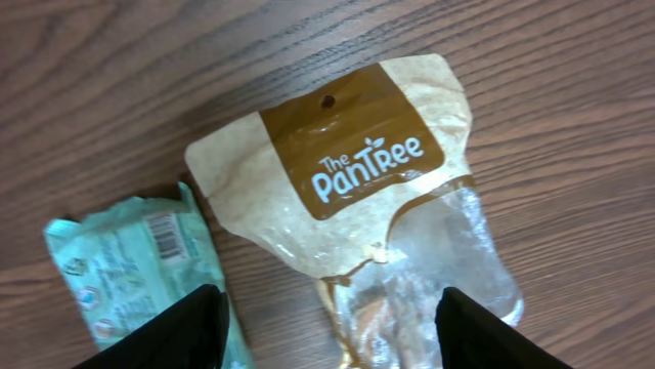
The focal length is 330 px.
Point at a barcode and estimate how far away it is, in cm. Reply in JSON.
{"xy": [162, 223], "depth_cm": 17.8}
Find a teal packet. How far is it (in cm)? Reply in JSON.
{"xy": [135, 257], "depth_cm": 17.7}
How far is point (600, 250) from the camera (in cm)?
24.8
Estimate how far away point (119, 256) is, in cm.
17.5
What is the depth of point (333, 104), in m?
0.16
